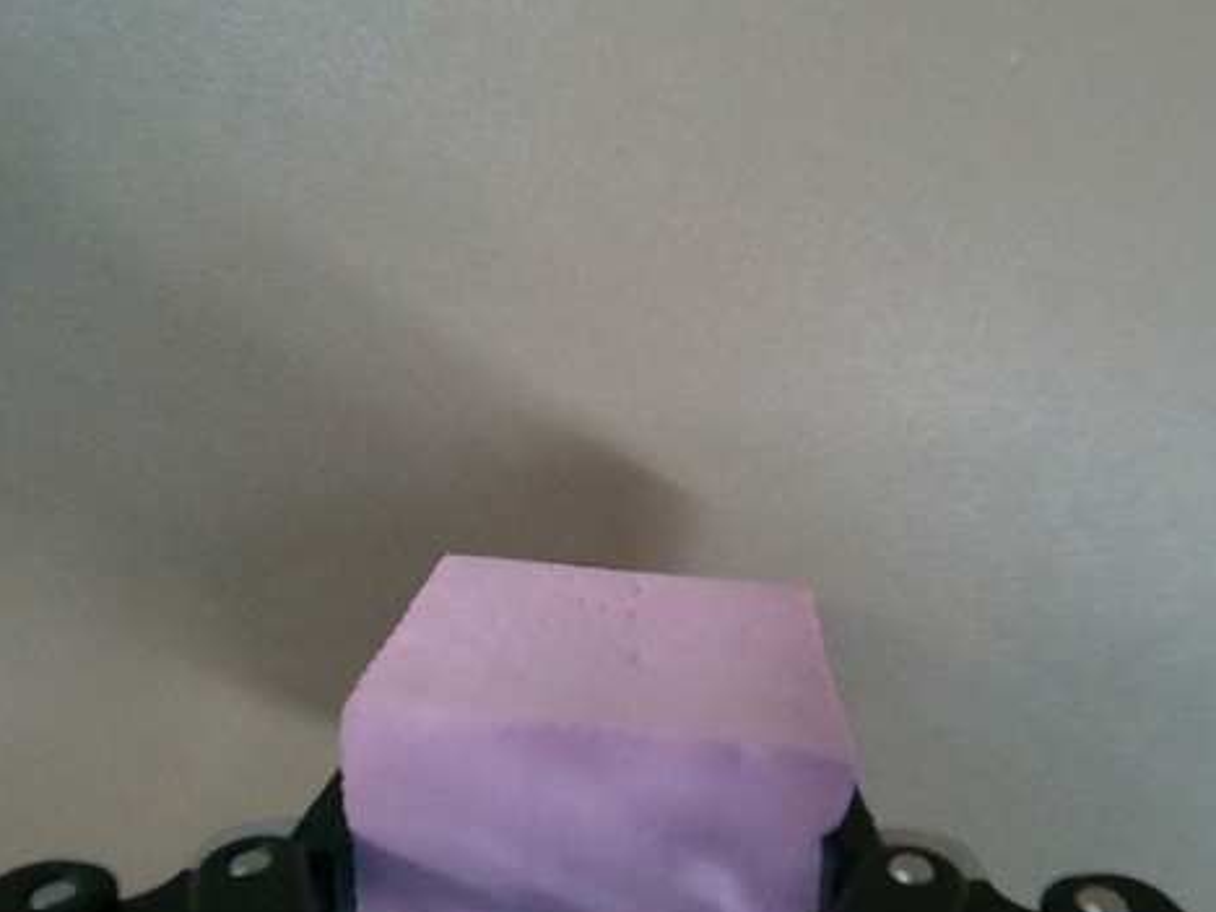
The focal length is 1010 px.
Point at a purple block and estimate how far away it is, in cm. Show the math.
Position in the image: (596, 762)
Edges: (346, 795), (850, 795)
Apparent size = 850 − 346 = 504 px
Real size ≈ 6.3 cm
Distance from the camera = focal length × real size / apparent size = 1010 × 6.3 / 504 = 12.6 cm
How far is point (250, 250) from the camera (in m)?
0.198
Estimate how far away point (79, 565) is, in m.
0.207
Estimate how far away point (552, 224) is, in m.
0.200
